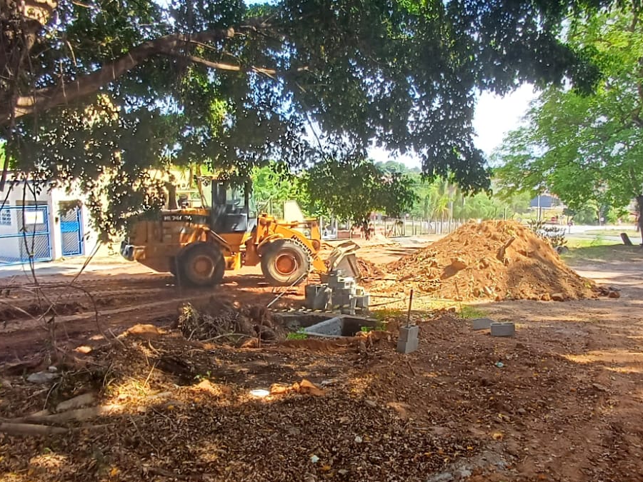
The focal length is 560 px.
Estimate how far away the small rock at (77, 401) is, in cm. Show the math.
Edges: (55, 410), (94, 396)
Physical size ≈ 33.4 cm
Size in the image = √((94 − 55)² + (410 − 396)²) = 41 px
Distance = focal length × physical size / size in the image = 560 × 33.4 / 41 = 456.2 cm
